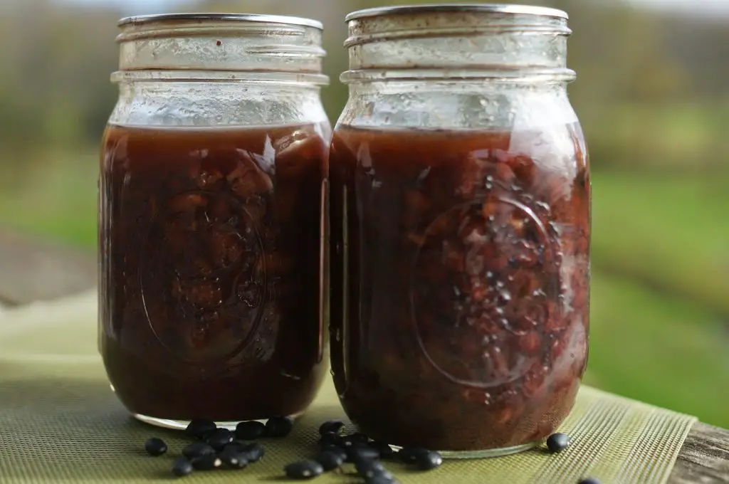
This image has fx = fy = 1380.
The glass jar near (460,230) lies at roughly 416mm from the camera.
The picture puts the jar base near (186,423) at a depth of 458mm.
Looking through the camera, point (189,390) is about 450mm away.
